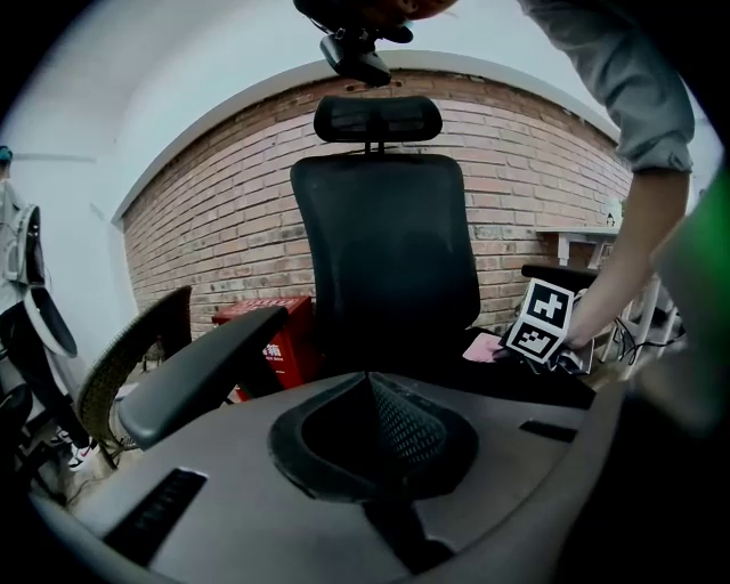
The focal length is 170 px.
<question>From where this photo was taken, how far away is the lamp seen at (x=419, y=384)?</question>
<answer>I can't spot any lamp.</answer>
<question>depth of the spot at (x=407, y=195)</question>
<answer>It's roughly 45 cm from the lens.</answer>
<question>Give the pixel coordinates of any backrest.</question>
<answer>(x=389, y=250)</answer>
